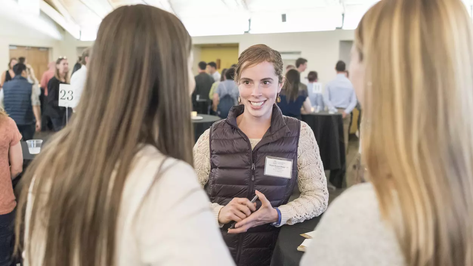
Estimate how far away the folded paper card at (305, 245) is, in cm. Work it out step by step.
Edge pixels: (307, 238), (300, 251)
Physical size ~ 5.1 cm
Size in the image = sqrt((307 - 300)**2 + (251 - 238)**2) = 15 px
Focal length ~ 370 px
Distance = focal length * physical size / size in the image = 370 * 5.1 / 15 = 125.8 cm
